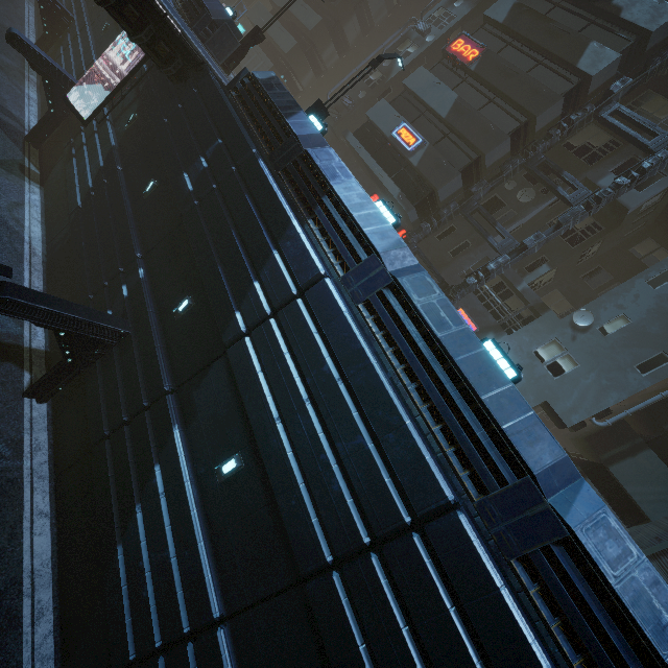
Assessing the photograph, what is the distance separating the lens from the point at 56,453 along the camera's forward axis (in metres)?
12.0

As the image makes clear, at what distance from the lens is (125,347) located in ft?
38.0

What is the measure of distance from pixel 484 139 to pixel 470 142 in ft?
2.49

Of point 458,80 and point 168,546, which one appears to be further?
point 458,80

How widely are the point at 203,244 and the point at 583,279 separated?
2280 cm

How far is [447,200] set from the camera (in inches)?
789

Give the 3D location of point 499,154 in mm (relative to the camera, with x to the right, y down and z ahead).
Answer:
(9279, -10040, 18734)

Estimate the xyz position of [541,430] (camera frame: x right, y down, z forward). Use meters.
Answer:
(4.14, 1.93, 6.67)

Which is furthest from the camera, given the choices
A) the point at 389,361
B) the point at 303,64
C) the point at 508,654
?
the point at 303,64

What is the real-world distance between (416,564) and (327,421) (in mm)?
3166

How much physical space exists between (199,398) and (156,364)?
2168 millimetres

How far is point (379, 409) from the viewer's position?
7.18 meters

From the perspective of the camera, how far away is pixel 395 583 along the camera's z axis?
20.4 feet

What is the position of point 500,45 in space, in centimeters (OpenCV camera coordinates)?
(1009, -1748, 2023)

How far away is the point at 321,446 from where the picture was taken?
752 centimetres

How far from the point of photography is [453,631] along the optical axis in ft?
18.4

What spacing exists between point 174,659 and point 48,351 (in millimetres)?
12520

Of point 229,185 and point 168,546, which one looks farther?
point 229,185

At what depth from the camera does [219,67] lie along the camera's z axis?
18.6 m

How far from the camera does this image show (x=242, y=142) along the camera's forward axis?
11.9 m

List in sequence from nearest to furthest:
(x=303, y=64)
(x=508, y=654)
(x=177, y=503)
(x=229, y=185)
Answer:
1. (x=508, y=654)
2. (x=177, y=503)
3. (x=229, y=185)
4. (x=303, y=64)

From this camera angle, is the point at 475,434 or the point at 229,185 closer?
the point at 475,434

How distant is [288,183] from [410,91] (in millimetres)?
16921
